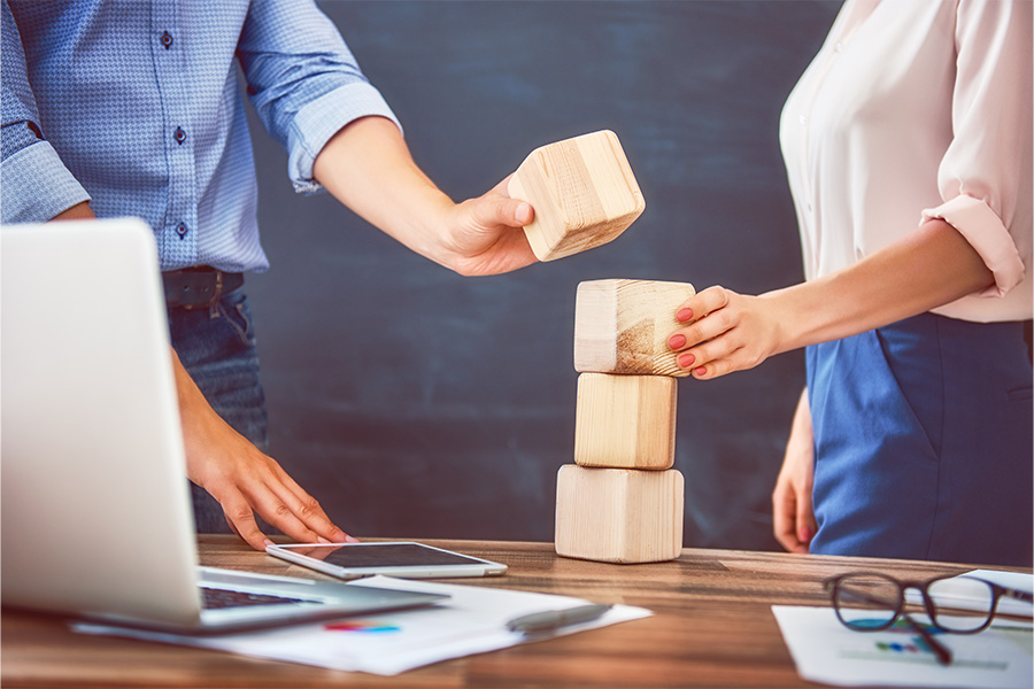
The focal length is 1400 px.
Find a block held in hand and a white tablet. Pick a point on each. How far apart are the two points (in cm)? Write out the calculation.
Block held in hand: at (577, 194), depth ≈ 137.0 cm
White tablet: at (385, 559), depth ≈ 129.7 cm
Gap in the image plane ≈ 39.0 cm
Depth gap = 137.0 - 129.7 = 7.3 cm
Straight-line distance = √(gap in the image plane² + depth gap²) = √(39.0² + 7.3²) = 39.7 cm
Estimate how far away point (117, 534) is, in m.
0.952
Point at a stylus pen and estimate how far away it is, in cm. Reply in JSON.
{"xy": [556, 619], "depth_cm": 105.0}
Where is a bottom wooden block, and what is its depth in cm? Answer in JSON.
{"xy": [618, 515], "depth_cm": 139.6}
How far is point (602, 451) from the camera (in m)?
1.426
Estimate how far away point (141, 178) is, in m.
1.718
